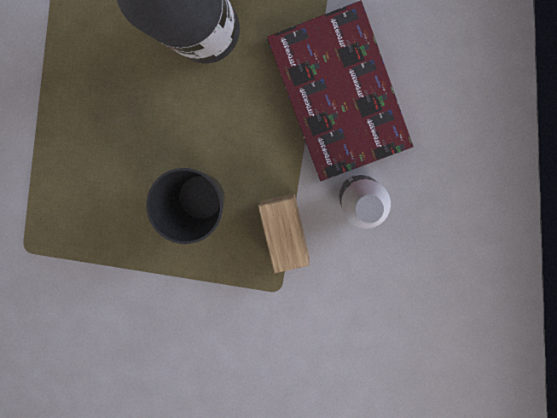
From the lens, the cup at (185, 205) is about 85.5cm away.
Depth-wise, of the bottle at (176, 2) and pixel (211, 386), the nearer is the bottle at (176, 2).
The camera is separated from the block at (284, 233) by 79.3cm.
Taking depth into account, the block at (284, 233) and pixel (368, 50) are 24.8cm apart.
